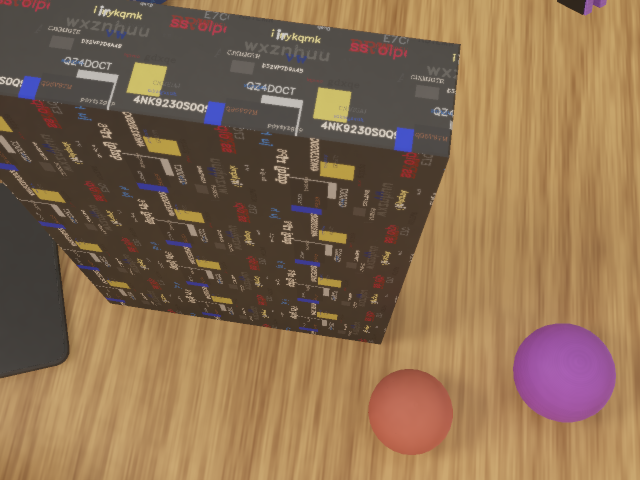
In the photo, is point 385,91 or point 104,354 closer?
point 385,91

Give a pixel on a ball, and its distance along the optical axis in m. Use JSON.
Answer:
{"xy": [564, 372], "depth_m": 0.477}

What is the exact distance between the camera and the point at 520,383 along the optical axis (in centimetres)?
50.0

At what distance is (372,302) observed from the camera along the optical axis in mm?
454

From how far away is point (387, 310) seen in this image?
0.47 metres

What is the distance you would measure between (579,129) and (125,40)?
0.44 metres

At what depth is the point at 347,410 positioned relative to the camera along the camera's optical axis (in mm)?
531

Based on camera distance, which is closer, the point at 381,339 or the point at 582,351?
the point at 582,351

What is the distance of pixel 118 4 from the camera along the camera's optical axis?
29.7cm

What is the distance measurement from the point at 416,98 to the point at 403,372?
0.26 metres

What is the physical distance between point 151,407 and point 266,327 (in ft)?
0.33

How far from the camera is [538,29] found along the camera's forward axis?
0.65 m

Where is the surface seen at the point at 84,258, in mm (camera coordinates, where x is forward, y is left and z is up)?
(461, 146, -11)

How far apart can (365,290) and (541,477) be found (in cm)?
20.2

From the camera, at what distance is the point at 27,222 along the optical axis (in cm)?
57.2

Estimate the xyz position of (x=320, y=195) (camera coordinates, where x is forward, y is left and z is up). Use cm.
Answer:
(32.2, 0.0, 1.9)

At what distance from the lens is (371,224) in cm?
34.3
